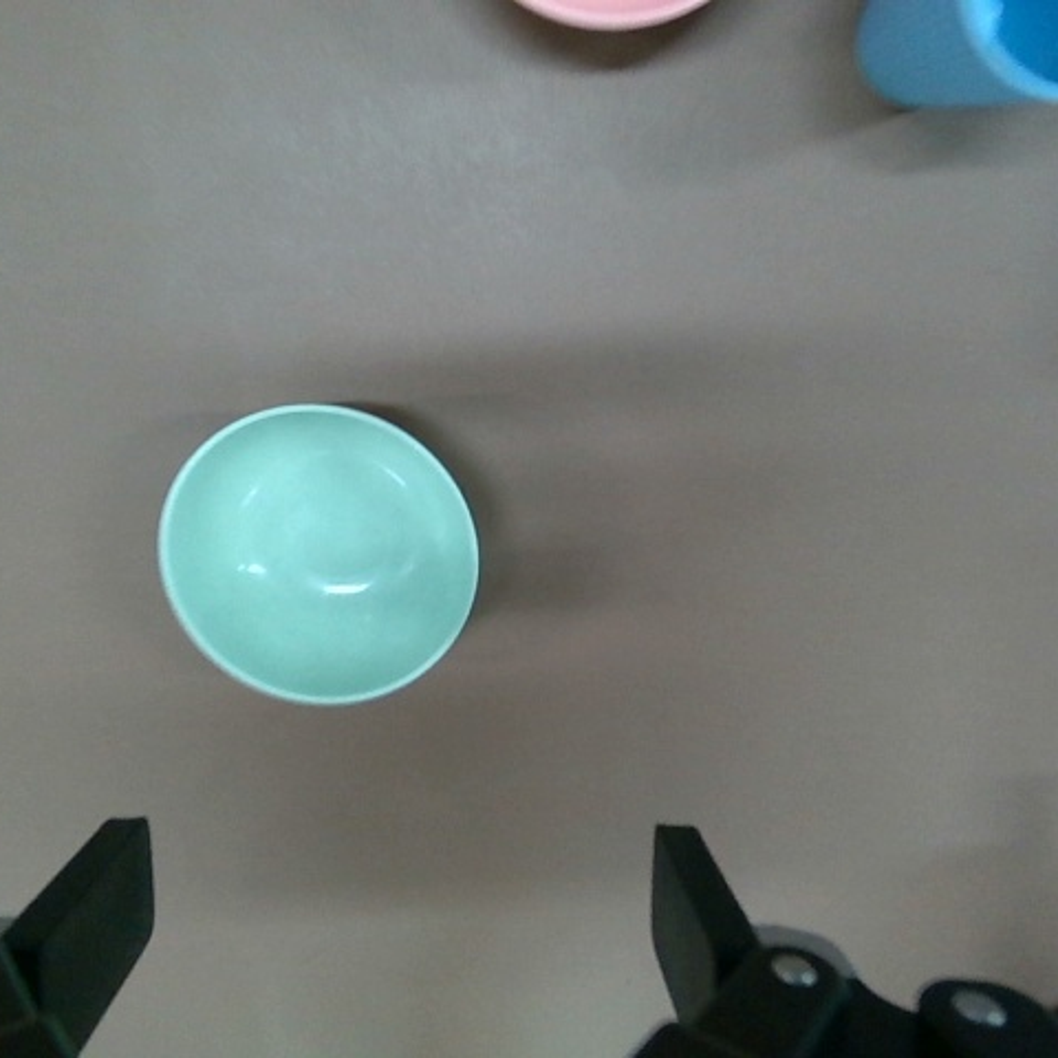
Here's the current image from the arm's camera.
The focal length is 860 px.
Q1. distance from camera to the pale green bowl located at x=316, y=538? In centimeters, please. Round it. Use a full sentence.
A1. Measured from the camera, the pale green bowl located at x=316, y=538 is 40 cm away.

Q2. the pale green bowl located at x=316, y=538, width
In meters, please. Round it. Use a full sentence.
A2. The width of the pale green bowl located at x=316, y=538 is 0.14 m.

